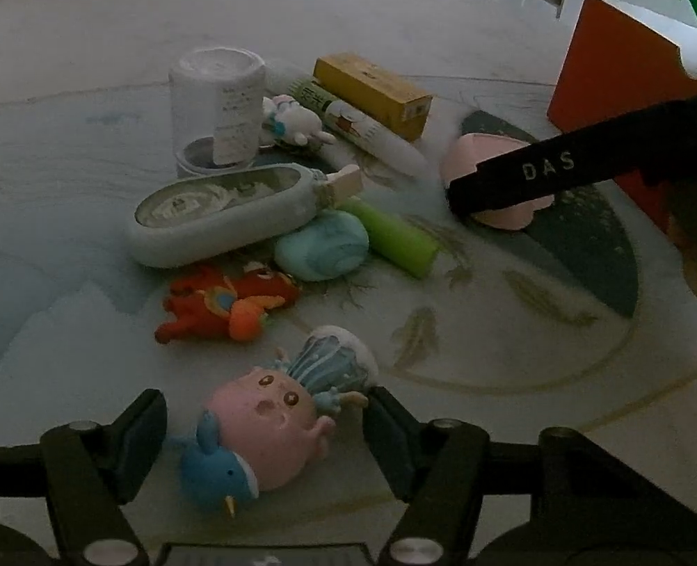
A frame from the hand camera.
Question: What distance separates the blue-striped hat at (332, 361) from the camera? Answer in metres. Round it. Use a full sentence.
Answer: The distance between the lens and the blue-striped hat at (332, 361) is 0.15 meters.

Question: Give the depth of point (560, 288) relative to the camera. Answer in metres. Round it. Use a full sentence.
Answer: The z-distance from the camera to point (560, 288) is 0.23 meters.

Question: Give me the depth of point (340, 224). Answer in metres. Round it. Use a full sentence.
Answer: The estimated depth of point (340, 224) from the camera is 0.20 meters.

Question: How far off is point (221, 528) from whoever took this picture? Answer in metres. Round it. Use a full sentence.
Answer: In camera coordinates, point (221, 528) has a depth of 0.13 meters.

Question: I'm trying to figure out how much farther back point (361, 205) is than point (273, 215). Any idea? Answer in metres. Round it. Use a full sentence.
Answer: The camera's distance to point (361, 205) is greater than its distance to point (273, 215) by 0.03 meters.

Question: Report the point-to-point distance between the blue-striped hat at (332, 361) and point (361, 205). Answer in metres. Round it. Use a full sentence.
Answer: The blue-striped hat at (332, 361) and point (361, 205) are 0.09 meters apart.

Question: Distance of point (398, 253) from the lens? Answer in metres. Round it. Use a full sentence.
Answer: The distance between the lens and point (398, 253) is 0.21 meters.

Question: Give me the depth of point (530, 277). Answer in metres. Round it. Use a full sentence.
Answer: The distance from the camera to point (530, 277) is 0.23 meters.

